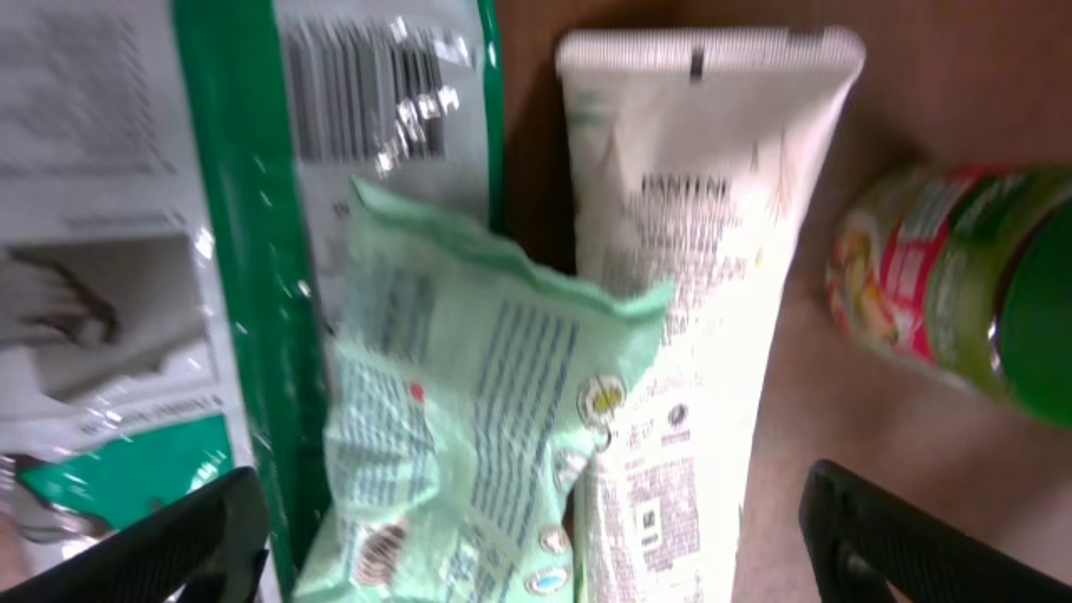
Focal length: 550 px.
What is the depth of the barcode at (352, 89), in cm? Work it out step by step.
Physical size ≈ 3.7 cm
Opposite edges: (286, 93), (440, 85)
Size in the image = sqrt((440 - 286)^2 + (93 - 85)^2) = 154 px
Depth = focal length * physical size / size in the image = 550 * 3.7 / 154 = 13.2 cm
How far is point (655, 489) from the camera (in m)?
0.153
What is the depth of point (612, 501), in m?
0.150
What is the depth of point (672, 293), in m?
0.140
